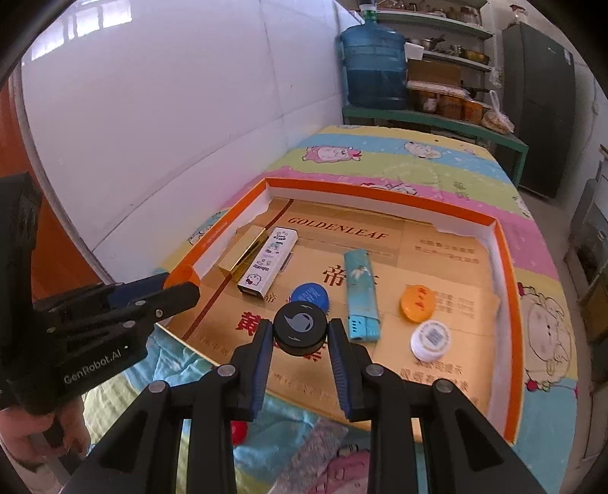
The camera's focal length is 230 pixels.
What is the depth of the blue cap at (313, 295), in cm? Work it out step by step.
Physical size ~ 3.0 cm
Edges: (293, 289), (329, 300)
Size in pixels = sqrt((329 - 293)**2 + (300 - 289)**2) = 38 px
Depth = focal length * physical size / size in pixels = 230 * 3.0 / 38 = 18.2 cm
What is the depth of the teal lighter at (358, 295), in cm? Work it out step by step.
Physical size ~ 2.4 cm
Edges: (346, 296), (376, 295)
Size in pixels = sqrt((376 - 346)**2 + (296 - 295)**2) = 30 px
Depth = focal length * physical size / size in pixels = 230 * 2.4 / 30 = 18.4 cm
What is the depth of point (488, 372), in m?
0.12
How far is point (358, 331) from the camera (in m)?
0.16
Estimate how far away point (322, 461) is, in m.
0.10
